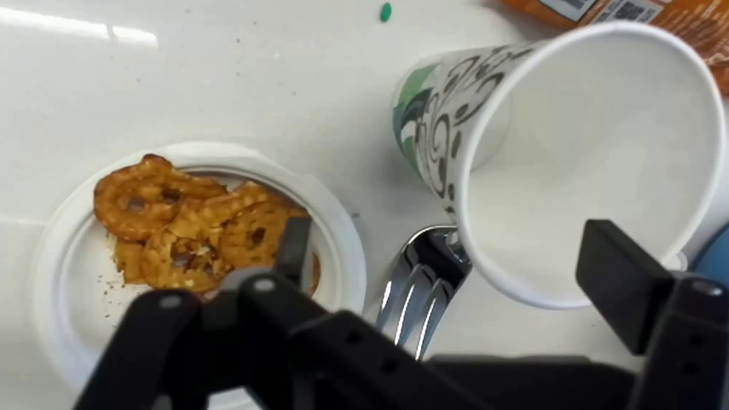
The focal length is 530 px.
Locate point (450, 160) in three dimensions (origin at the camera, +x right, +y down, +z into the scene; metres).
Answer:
(0.027, -0.014, 0.171)

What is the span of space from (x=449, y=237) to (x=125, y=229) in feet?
0.533

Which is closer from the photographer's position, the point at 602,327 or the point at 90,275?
the point at 90,275

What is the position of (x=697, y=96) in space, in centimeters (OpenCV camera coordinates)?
(10.8, -3.5, 17.5)

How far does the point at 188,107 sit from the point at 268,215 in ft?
0.203

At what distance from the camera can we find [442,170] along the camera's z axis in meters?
0.177

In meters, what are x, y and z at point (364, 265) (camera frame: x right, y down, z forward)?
(0.000, 0.032, 0.279)

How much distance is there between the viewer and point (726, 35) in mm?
264

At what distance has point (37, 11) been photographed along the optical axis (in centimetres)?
21.2

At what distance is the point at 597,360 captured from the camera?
14.28 inches

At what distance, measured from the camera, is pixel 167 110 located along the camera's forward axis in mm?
238

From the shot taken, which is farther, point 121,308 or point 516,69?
point 121,308

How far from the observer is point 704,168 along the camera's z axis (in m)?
0.184

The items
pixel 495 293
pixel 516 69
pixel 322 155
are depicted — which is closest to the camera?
pixel 516 69

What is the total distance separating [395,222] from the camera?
0.287 meters

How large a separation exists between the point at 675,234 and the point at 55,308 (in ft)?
0.837

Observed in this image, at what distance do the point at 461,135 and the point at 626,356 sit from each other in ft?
0.886

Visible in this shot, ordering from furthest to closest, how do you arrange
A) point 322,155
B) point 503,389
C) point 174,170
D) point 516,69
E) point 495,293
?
point 495,293 > point 322,155 > point 174,170 > point 516,69 > point 503,389

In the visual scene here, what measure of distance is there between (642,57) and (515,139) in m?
0.085

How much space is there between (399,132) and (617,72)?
0.096 m

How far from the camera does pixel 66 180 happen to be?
23.5cm

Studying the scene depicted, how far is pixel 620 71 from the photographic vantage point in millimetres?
182

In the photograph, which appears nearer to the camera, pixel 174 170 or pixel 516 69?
pixel 516 69
